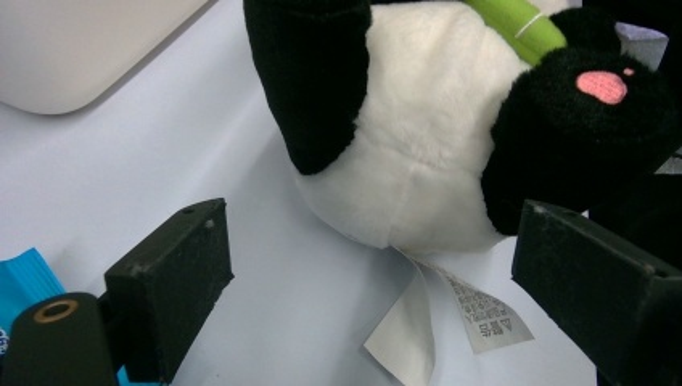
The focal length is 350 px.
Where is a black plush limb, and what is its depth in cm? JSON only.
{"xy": [306, 32], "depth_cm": 11.7}
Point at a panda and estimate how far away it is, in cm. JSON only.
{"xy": [441, 131], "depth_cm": 13.5}
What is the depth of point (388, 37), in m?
0.143
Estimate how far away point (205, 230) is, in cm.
8.3
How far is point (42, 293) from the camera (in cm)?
15.1
